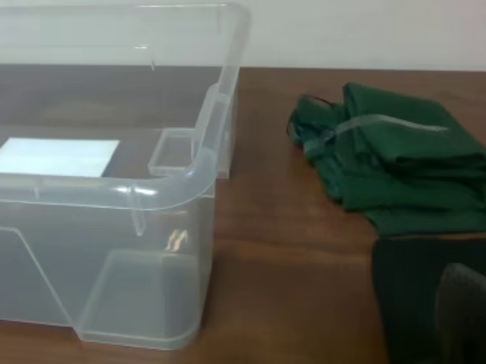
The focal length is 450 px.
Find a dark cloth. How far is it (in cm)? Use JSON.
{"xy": [406, 169], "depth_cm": 33.6}
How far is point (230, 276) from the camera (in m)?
0.311
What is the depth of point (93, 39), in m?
0.454
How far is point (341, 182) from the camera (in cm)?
35.8
